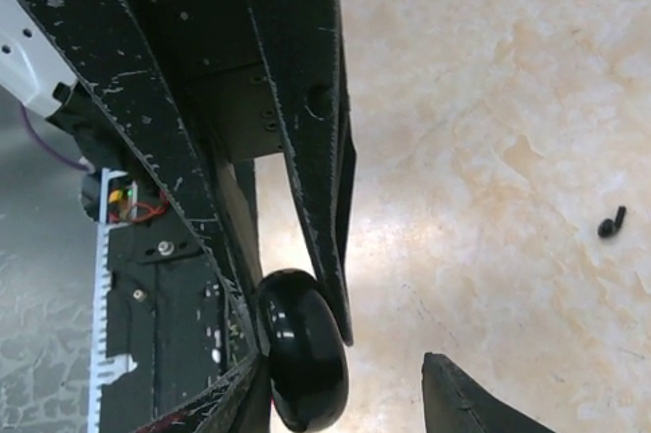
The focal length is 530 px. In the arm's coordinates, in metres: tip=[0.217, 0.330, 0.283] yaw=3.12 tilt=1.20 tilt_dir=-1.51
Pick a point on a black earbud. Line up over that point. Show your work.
Black earbud: at (306, 359)
Going straight down, the gripper lands at: (424, 428)
Error right in the image ≈ -0.013 m
Error up in the image ≈ 0.001 m
Image right, in the arm's axes = (cos(yaw), sin(yaw)) = (cos(3.12), sin(3.12)) = (-1.000, 0.022)
Image up, in the arm's axes = (-sin(yaw), cos(yaw)) = (-0.022, -1.000)
Move = error right * image right + error up * image up = -0.013 * (-1.000, 0.022) + 0.001 * (-0.022, -1.000) = (0.013, -0.001) m
Target = tip + move = (0.217, 0.330) + (0.013, -0.001) = (0.230, 0.329) m
Distance to move = sqrt(0.013^2 + (-0.001)^2) = 0.013 m
Lined up before moving (within 0.02 m)? 0.013 < 0.02, so yes
